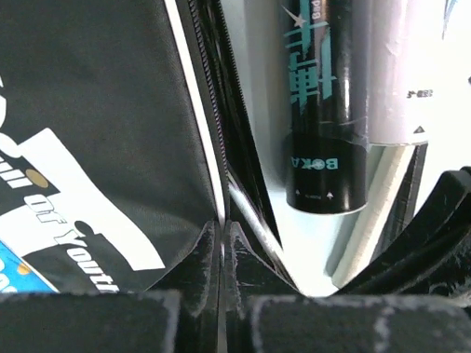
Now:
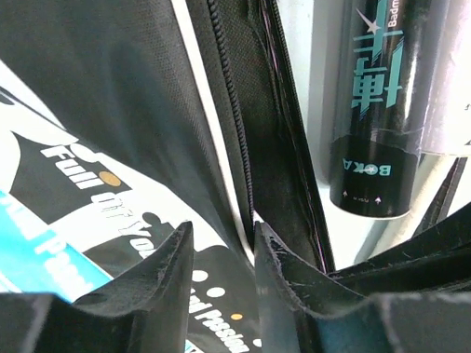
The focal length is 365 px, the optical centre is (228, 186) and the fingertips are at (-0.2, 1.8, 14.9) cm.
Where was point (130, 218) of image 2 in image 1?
[64, 225]
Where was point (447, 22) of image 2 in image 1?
[374, 12]
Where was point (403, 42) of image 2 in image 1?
[330, 33]
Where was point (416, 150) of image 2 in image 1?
[361, 140]
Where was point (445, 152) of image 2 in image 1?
[395, 142]
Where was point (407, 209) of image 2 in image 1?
[363, 202]
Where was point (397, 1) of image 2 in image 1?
out of view
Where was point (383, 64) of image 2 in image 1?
[314, 56]
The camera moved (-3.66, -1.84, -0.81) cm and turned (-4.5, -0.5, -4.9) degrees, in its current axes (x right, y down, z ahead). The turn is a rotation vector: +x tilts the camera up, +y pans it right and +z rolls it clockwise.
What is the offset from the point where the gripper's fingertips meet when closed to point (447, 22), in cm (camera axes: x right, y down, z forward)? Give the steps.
In image 1: (374, 12)
Lens distortion: small
Without the rotation = (374, 12) rotated by (4.5, 0.5, 4.9) degrees = (400, -11)
Disparity in x = 400 - 447 = -47 px
Pixels from centre = 400 - 228 = 172 px
Depth = (focal length · move right - pixels from centre · move ahead) / disparity = (365 · (-3.66) - 172 · (-0.81)) / (-47) = (-1335.9 - (-139.32)) / (-47) = -1196.58 / (-47) = 25.5 cm
Right of the camera ≈ 15.5 cm
Down from the camera ≈ -11.6 cm
Offset = (right, down, depth) - fingertips = (15.5, -11.6, 25.5) - (-0.2, 1.8, 14.9) = (15.7, -13.4, 10.6) cm
Between the fingers? no
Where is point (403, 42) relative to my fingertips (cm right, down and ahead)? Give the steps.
In image 1: (330, 33)
Lens distortion: small
Without the rotation = (330, 33) rotated by (4.5, 0.5, 4.9) degrees = (352, 8)
Disparity in x = 352 - 403 = -51 px
Pixels from centre = 352 - 228 = 124 px
Depth = (focal length · move right - pixels from centre · move ahead) / disparity = (365 · (-3.66) - 124 · (-0.81)) / (-51) = (-1335.9 - (-100.44)) / (-51) = -1235.46 / (-51) = 24.2 cm
Right of the camera ≈ 11.8 cm
Down from the camera ≈ -9.7 cm
Offset = (right, down, depth) - fingertips = (11.8, -9.7, 24.2) - (-0.2, 1.8, 14.9) = (12.0, -11.5, 9.3) cm
Between the fingers? no
